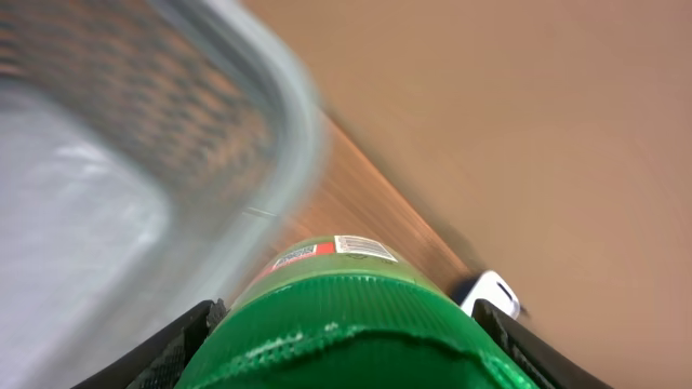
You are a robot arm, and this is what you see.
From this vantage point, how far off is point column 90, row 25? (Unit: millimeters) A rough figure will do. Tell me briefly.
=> I'd say 247 mm.
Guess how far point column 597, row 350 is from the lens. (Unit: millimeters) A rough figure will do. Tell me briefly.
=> Close to 696 mm.
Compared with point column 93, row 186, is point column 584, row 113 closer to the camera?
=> no
